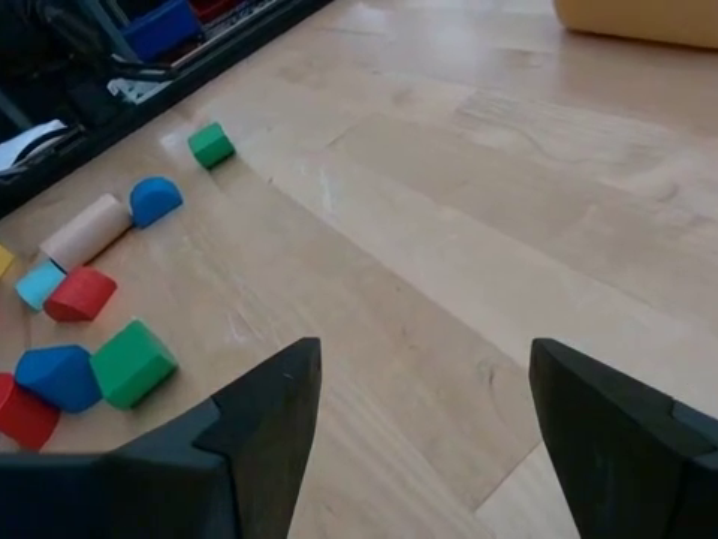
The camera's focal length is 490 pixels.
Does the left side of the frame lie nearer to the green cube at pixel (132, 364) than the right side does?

yes

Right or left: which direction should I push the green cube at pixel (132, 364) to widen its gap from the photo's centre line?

left

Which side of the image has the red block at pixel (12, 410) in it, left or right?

left

